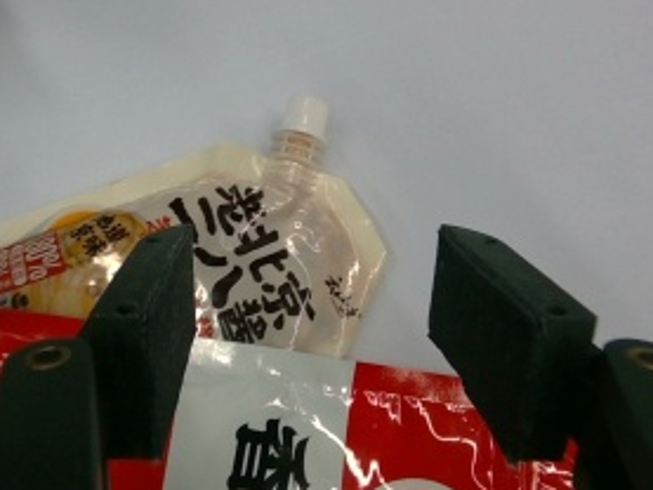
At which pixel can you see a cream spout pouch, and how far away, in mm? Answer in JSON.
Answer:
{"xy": [243, 257], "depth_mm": 181}

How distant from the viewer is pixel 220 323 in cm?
16.9

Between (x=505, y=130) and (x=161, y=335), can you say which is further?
(x=505, y=130)

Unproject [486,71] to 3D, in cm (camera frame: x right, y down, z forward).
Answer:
(7.4, -8.1, 24.5)

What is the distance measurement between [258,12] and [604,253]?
0.183 meters

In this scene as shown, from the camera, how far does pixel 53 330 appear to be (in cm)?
14.6

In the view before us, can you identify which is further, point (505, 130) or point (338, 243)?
point (505, 130)

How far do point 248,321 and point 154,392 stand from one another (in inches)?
4.04

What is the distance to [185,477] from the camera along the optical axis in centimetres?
14.7

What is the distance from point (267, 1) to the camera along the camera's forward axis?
0.241 meters

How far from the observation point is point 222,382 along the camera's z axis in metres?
0.162

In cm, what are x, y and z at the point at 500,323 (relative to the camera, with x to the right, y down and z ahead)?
(2.5, 1.2, 7.9)

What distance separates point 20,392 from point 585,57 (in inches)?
11.00

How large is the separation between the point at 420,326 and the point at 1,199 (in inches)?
6.49

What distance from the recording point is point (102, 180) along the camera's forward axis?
19.2 centimetres

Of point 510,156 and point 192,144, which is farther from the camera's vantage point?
point 510,156

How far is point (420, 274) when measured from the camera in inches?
7.90

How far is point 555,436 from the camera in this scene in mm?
74
